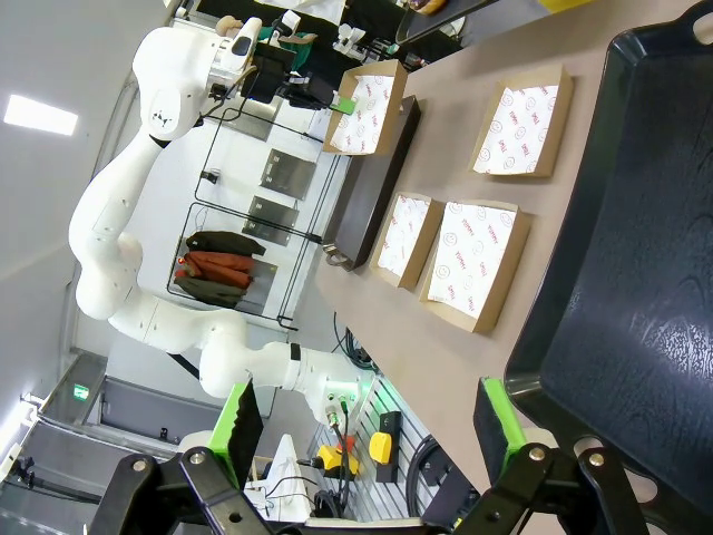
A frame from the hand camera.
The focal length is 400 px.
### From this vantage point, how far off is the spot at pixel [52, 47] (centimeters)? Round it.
177 cm.

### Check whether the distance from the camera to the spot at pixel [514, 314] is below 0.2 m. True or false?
False.

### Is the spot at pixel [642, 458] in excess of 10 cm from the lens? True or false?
True.

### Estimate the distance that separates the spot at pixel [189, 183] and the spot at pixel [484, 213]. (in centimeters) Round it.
393 cm.

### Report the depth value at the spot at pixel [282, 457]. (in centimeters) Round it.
117 cm.

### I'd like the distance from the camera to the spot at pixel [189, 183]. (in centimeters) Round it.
382 cm.

